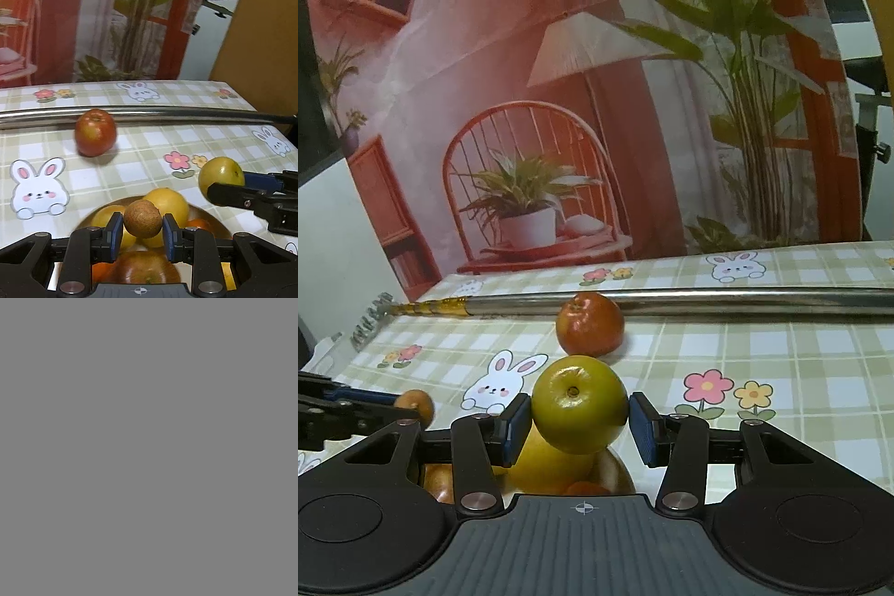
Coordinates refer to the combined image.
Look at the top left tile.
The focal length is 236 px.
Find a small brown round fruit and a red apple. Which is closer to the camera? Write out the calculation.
Small brown round fruit: at (142, 218), depth ≈ 13.5 cm
Red apple: at (95, 132), depth ≈ 29.2 cm
Depths: 13.5 < 29.2
Closer to the camera: small brown round fruit
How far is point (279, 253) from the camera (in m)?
0.073
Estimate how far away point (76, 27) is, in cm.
53.9
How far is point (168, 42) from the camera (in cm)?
69.2
